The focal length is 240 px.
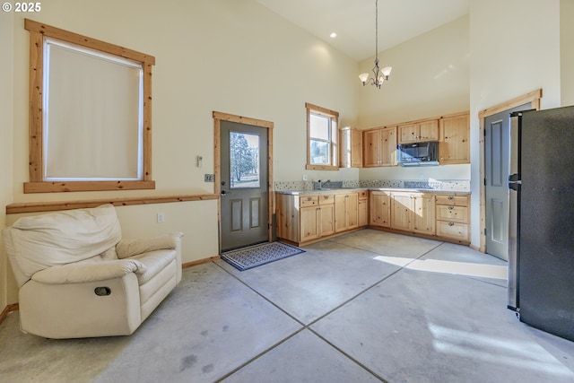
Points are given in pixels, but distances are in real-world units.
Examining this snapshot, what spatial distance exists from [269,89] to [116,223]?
127 inches

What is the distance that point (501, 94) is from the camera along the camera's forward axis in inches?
128

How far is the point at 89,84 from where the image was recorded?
270cm

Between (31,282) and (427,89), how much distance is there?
21.6 ft

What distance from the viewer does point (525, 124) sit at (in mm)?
1927

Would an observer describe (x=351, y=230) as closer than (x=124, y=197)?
No

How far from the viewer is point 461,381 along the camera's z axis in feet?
4.55

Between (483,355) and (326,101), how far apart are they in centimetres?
497

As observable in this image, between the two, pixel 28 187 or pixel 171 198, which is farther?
pixel 171 198

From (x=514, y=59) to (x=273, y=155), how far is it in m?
3.58

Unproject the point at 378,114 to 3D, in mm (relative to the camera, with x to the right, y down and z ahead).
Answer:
(2265, -1919, 5902)

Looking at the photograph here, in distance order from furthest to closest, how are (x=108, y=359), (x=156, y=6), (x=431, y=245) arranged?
(x=431, y=245) → (x=156, y=6) → (x=108, y=359)

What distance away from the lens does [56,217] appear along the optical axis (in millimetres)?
1986

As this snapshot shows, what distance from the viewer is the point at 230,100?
3.80 m

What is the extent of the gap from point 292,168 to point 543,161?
3476 mm

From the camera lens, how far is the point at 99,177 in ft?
9.07

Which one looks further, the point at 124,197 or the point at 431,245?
the point at 431,245

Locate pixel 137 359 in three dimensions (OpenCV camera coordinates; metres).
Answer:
(-1.00, 1.12, 1.59)

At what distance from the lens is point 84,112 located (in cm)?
267

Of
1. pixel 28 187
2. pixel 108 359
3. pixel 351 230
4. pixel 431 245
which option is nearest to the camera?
pixel 108 359

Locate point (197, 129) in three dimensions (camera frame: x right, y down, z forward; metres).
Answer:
(-1.30, -0.90, 3.45)

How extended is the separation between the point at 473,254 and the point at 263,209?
11.2 ft

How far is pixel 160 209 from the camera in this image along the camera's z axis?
3.06 metres
